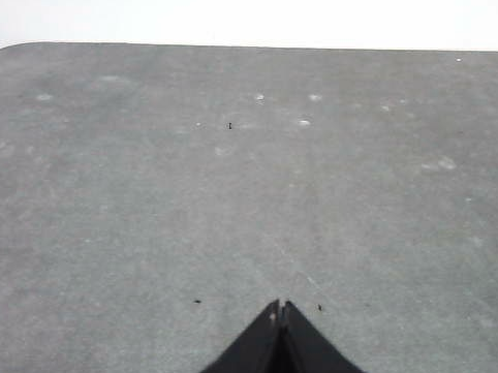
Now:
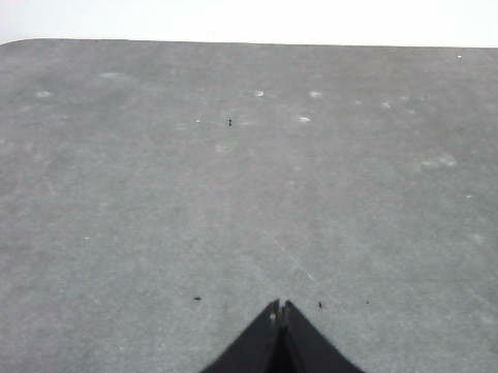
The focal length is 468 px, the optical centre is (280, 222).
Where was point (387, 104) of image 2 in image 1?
[387, 108]
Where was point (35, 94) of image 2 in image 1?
[36, 97]
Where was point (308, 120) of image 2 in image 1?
[308, 123]
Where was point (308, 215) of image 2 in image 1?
[308, 218]
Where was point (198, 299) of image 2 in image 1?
[199, 301]
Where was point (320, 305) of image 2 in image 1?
[320, 307]
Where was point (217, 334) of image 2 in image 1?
[217, 337]
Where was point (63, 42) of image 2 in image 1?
[64, 46]
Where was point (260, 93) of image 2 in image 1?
[260, 96]
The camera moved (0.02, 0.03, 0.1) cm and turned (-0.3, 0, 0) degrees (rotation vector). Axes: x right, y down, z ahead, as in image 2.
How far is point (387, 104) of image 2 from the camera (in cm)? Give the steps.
Same point in image 1: (387, 108)
Lens distortion: small
Without the rotation = (387, 108) rotated by (0.3, 0, 0) degrees = (387, 105)
Shift in y = 105 - 104 = 1 px, too small to triangulate
Depth ≈ 52.4 cm
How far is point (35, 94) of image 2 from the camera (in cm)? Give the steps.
Same point in image 1: (36, 97)
Lens distortion: small
Without the rotation = (36, 97) rotated by (0.3, 0, 0) degrees = (36, 94)
Shift in x = 36 - 35 = 1 px, too small to triangulate
Depth ≈ 52.1 cm
